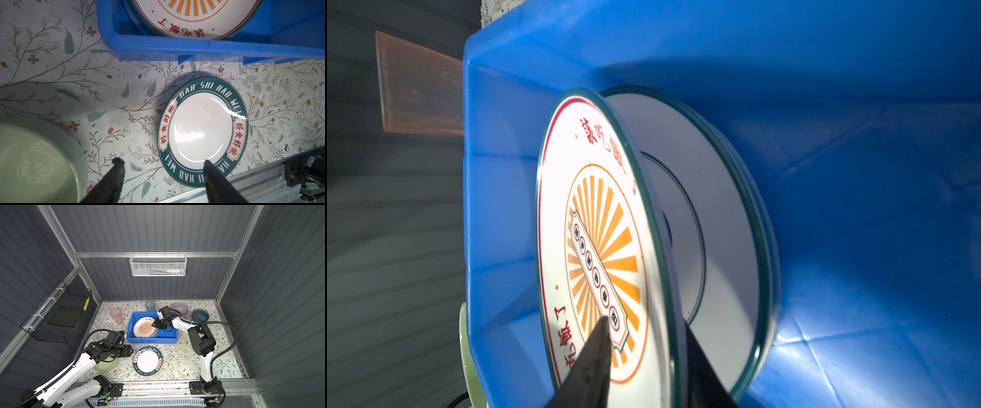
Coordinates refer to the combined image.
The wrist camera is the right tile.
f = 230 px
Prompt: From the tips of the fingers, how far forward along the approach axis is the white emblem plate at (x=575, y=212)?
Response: 8.0 centimeters.

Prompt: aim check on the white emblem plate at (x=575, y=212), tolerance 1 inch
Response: No.

